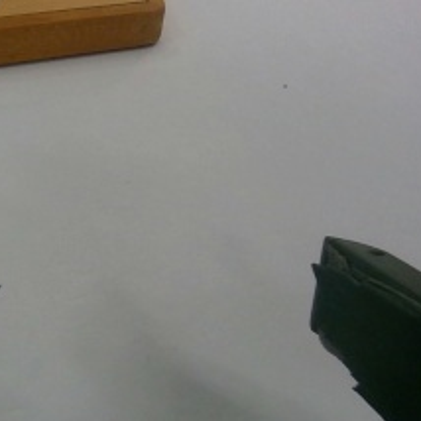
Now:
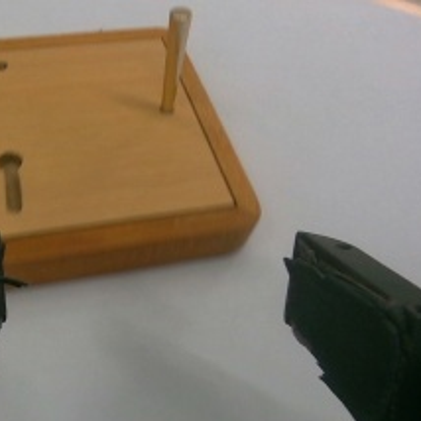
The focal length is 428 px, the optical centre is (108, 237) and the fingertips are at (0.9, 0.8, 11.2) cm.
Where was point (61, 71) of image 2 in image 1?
out of view
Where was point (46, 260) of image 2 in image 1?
[14, 33]
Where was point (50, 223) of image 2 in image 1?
[16, 12]
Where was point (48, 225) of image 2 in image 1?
[14, 13]
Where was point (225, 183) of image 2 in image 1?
out of view
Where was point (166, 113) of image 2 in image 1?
out of view
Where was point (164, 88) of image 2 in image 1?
out of view
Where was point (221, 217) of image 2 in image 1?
[136, 6]
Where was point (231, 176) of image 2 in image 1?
out of view
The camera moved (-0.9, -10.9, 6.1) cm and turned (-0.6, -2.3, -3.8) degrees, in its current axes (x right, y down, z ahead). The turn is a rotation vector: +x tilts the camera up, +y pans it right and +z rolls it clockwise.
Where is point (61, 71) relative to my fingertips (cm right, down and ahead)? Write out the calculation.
In image 1: out of view, so can't triangulate
Estimated depth ≈ 18.5 cm
Right of the camera = (x - centre x) × depth / focal length = (61 - 108) × 18.5 / 428 = -2.0 cm
Down from the camera = (y - centre y) × depth / focal length = (71 - 237) × 18.5 / 428 = -7.2 cm
Offset = (right, down, depth) - fingertips = (-2.0, -7.2, 18.5) - (0.9, 0.8, 11.2) = (-2.9, -8.0, 7.3) cm
Would closing now pinch that exact spot? no
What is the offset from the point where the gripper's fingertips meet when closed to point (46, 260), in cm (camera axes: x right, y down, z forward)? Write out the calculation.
In image 1: (14, 33)
Lens distortion: small
Without the rotation = (14, 33) rotated by (0.6, 2.3, 3.8) degrees = (45, 24)
Parallax in y = 24 - 260 = -236 px
Pixels from centre = 24 - 237 = -213 px
Depth = (focal length × move down - pixels from centre × move ahead) / parallax = (428 × (-10.9) - (-213) × 6.1) / (-236) = (-4665.2 - (-1299.3)) / (-236) = -3365.9 / (-236) = 14.3 cm
Right of the camera = (x - centre x) × depth / focal length = (46 - 108) × 14.3 / 428 = -2.1 cm
Down from the camera = (y - centre y) × depth / focal length = (260 - 237) × 14.3 / 428 = 0.8 cm
Offset = (right, down, depth) - fingertips = (-2.1, 0.8, 14.3) - (0.9, 0.8, 11.2) = (-3.0, 0.0, 3.1) cm
Would closing now pinch that exact spot? no
